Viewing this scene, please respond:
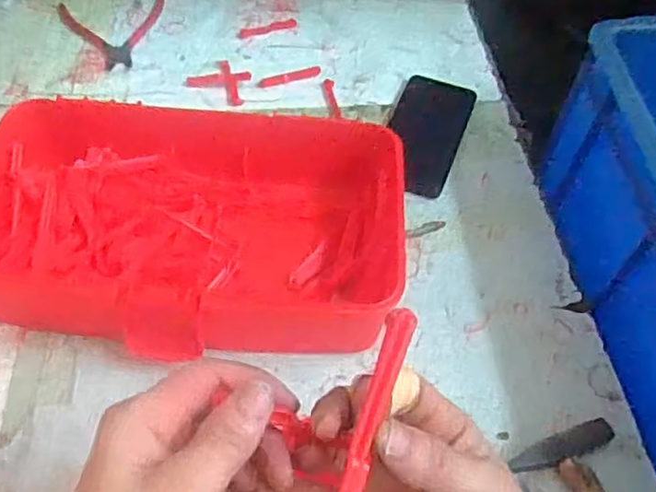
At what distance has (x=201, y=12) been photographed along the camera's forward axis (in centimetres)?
80.0

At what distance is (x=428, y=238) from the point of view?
24.04 inches

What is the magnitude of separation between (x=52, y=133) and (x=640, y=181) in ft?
1.64

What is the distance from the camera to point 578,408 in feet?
1.69

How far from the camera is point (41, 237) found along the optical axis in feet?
1.76

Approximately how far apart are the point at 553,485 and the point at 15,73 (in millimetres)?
677

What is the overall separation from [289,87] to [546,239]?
32.0 cm

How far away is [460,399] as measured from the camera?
518 mm

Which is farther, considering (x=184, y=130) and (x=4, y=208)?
(x=184, y=130)

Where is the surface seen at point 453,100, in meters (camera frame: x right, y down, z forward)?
(0.138, -0.160, 0.719)

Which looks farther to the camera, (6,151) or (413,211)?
(413,211)

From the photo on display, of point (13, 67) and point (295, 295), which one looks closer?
point (295, 295)

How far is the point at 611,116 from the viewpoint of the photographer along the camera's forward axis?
1.867 feet

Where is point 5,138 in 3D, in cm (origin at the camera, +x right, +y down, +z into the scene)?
(-28.5, -9.5, 55.6)

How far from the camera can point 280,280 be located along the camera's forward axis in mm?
554

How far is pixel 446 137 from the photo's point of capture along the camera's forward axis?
0.69 m

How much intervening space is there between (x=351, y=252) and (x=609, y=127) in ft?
0.82

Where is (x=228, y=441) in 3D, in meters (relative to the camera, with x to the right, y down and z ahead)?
(-0.040, 0.079, 0.259)

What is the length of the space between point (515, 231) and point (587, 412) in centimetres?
18.0

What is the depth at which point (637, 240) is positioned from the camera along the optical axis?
20.68 inches

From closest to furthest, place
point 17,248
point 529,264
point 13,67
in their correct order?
point 17,248
point 529,264
point 13,67

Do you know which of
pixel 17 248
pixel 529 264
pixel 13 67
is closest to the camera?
pixel 17 248

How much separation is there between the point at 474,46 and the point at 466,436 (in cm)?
60.1
